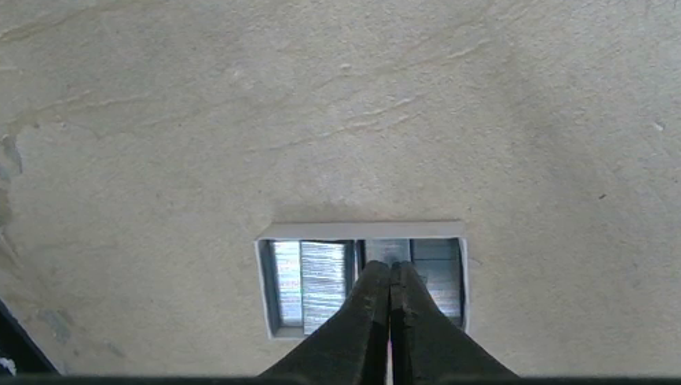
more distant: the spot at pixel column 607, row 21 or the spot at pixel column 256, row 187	spot at pixel column 256, row 187
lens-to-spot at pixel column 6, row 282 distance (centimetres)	20
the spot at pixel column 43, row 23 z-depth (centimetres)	17
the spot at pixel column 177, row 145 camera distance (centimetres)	17
